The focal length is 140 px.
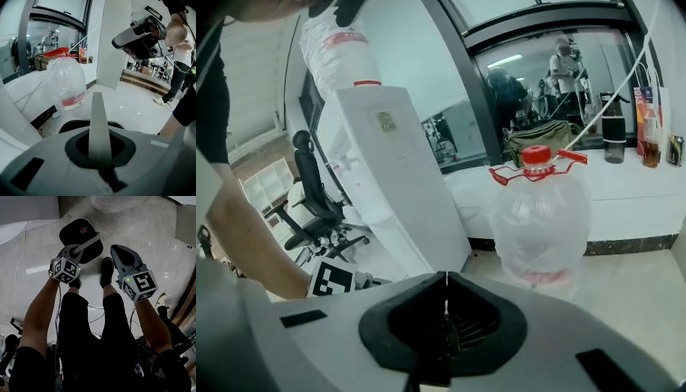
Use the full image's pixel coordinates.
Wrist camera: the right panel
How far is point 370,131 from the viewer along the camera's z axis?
0.341m

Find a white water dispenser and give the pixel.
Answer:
[394,173]

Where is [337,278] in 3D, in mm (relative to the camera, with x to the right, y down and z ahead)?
(-152, 116, 150)

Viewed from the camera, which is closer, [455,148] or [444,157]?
[455,148]

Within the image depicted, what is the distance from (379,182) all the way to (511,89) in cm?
83.9

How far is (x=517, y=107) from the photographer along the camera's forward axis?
66.7 centimetres

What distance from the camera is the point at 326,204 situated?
1009 millimetres

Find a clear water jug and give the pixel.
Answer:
(539, 218)

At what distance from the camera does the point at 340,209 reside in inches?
45.03

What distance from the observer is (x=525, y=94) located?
60.2 centimetres

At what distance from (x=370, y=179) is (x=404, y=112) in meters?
0.270

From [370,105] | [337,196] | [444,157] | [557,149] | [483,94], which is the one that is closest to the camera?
[370,105]

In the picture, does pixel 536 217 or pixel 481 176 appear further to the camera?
pixel 481 176

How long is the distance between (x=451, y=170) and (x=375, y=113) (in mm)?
656

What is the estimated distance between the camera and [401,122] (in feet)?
1.402

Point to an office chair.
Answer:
(313, 208)

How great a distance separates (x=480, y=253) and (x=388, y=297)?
2.480ft

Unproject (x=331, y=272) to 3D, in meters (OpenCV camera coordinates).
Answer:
(-0.159, 0.107, 0.150)

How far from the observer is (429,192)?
0.512 meters

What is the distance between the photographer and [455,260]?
2.043 feet
